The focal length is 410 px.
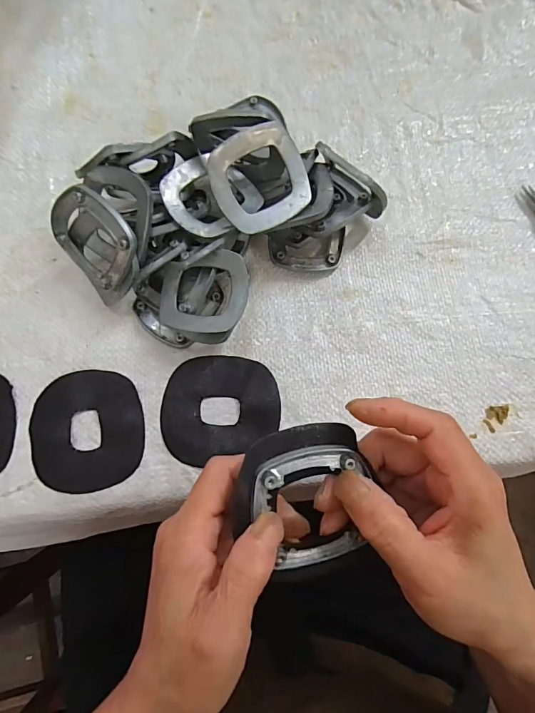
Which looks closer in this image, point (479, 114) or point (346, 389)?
point (346, 389)

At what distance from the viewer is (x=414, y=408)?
0.18m

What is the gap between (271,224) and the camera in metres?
0.26

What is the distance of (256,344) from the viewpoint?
0.971 ft

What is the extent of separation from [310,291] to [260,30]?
24.4cm

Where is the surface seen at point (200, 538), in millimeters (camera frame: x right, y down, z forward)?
(-30, 82, 183)

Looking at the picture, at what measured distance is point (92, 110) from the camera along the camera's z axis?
1.103 ft

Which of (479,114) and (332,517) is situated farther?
(479,114)

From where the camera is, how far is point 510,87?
0.34m

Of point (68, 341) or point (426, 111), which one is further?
point (426, 111)

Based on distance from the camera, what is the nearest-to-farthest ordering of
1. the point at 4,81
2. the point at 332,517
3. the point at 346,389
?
the point at 332,517
the point at 346,389
the point at 4,81

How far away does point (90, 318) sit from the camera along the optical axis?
0.984ft

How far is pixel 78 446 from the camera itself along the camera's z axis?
27.8cm

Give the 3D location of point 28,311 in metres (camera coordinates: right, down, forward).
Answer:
(-0.177, -0.034, 0.301)

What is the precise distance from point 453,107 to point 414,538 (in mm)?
341

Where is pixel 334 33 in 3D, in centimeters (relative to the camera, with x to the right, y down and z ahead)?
(5.8, -28.2, 35.4)

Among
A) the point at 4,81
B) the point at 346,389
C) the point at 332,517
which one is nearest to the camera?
the point at 332,517

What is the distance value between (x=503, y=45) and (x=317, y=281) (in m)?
0.27

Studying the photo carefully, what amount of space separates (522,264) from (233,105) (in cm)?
26.2

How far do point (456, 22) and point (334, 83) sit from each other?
12.4 cm

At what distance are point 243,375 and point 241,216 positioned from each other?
0.11 metres

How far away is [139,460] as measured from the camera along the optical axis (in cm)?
27.7

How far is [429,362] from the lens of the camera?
0.960ft
